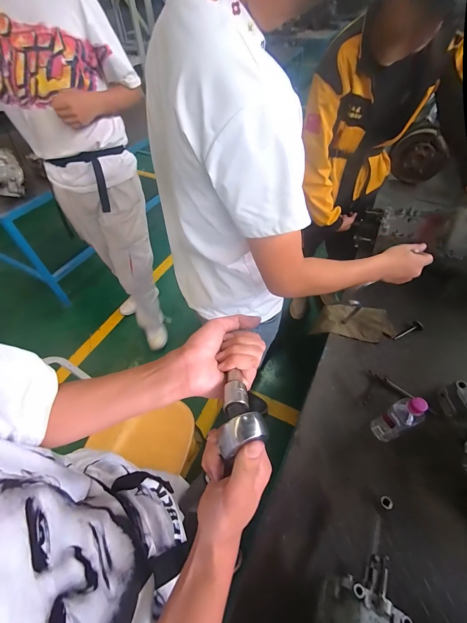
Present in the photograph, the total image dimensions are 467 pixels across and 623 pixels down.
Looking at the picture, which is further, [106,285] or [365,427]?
[106,285]

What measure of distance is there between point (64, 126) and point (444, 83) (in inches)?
60.99

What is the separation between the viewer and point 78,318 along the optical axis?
7.692ft

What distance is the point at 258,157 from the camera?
14.83 inches

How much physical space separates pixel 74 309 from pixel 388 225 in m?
2.293

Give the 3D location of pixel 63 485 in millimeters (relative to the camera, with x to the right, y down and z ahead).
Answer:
(-190, 194, 309)

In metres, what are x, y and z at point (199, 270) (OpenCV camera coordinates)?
(-0.085, -0.104, 0.701)

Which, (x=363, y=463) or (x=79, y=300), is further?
(x=79, y=300)

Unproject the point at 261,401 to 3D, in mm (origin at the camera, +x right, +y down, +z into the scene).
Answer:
(159, 520, 1596)

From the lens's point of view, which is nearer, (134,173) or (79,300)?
(134,173)

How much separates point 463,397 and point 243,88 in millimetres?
873

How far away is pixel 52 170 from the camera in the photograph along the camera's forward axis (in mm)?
1096

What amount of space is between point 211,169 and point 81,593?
49.4cm

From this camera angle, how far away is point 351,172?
1136 millimetres

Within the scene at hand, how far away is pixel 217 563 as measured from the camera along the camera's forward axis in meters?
0.254

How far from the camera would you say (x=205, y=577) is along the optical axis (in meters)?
0.256

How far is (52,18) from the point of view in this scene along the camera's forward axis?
2.628 feet

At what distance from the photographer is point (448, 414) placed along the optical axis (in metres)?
0.750

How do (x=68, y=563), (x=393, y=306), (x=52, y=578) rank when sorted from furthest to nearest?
(x=393, y=306), (x=68, y=563), (x=52, y=578)

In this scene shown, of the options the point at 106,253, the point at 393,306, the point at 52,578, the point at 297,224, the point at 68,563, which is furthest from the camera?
the point at 106,253

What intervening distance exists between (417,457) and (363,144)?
104.9cm

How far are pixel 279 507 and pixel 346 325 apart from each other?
0.577 metres

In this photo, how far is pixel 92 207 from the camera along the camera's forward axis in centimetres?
120.2
